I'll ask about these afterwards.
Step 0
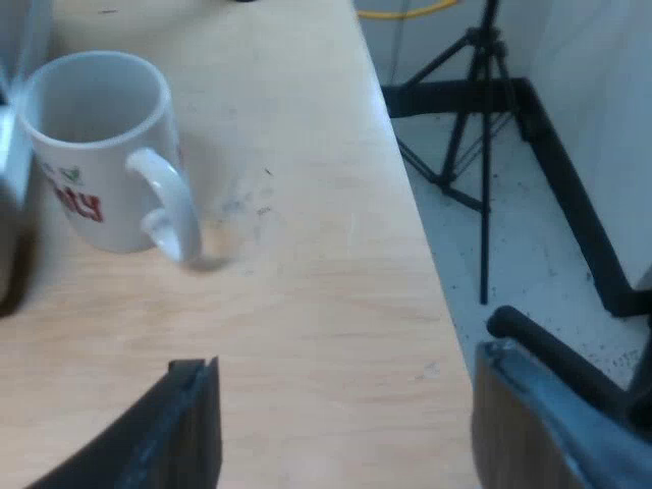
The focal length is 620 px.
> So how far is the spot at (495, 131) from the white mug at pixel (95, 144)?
1.38 m
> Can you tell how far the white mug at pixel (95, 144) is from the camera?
0.33 m
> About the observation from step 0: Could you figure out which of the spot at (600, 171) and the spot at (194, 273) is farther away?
the spot at (600, 171)
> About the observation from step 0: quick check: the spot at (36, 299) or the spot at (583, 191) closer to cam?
the spot at (36, 299)
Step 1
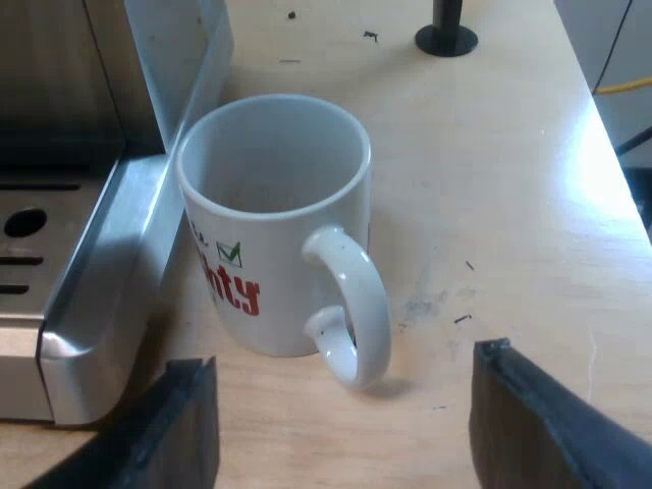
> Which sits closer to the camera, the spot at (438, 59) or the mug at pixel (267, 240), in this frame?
the mug at pixel (267, 240)
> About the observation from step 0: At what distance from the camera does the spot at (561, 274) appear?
1.33 m
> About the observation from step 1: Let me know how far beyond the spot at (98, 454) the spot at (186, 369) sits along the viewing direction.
0.03 m
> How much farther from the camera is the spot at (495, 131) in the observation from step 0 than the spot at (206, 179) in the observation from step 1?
1.30 m
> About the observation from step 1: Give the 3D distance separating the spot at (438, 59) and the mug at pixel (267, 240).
0.31 m
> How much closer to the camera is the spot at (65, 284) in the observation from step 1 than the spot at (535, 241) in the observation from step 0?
1.12 m
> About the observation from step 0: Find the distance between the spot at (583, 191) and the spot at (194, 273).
1.15 m
